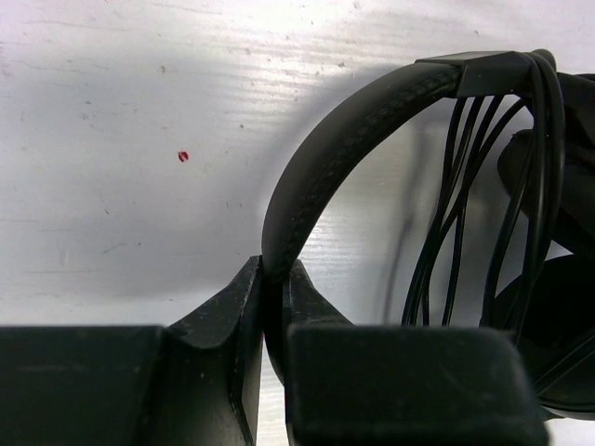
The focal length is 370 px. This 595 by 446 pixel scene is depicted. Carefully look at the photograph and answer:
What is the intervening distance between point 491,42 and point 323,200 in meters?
0.124

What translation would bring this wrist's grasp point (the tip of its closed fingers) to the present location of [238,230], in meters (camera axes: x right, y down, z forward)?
(-0.018, -0.015, 0.016)

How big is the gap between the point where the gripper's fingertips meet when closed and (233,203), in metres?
0.035

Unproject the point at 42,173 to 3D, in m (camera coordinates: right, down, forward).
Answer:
(-0.097, -0.021, 0.140)

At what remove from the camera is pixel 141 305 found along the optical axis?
166mm

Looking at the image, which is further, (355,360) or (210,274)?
(210,274)

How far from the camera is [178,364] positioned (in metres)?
0.045

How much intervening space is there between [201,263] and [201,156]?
48mm

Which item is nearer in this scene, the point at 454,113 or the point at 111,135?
the point at 111,135

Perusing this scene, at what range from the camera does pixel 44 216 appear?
145 mm

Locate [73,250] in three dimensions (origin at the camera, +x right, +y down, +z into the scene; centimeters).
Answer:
(-9.1, 1.0, 15.2)

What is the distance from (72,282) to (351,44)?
156mm

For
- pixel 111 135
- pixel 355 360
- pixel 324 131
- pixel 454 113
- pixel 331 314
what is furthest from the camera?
pixel 454 113

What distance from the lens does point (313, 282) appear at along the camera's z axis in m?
0.182

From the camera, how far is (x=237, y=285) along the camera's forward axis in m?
0.111

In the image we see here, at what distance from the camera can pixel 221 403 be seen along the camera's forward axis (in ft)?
0.221

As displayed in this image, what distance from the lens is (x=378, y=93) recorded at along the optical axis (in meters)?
0.109

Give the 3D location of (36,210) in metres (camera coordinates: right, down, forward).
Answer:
(-0.101, -0.006, 0.144)

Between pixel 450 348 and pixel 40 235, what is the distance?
164 millimetres

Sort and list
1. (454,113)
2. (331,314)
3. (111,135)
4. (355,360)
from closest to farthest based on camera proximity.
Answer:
(355,360), (331,314), (111,135), (454,113)

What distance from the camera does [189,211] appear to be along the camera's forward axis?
157mm

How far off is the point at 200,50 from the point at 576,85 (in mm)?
129

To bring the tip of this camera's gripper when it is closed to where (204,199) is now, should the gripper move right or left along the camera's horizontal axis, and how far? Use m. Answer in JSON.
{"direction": "left", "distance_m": 0.032}

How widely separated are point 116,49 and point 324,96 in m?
0.082

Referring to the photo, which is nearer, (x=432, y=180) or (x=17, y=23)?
(x=17, y=23)

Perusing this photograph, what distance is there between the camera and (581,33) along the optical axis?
0.170 m

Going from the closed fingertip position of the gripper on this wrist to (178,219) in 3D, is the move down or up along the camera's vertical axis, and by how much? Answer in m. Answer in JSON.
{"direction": "up", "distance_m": 0.020}
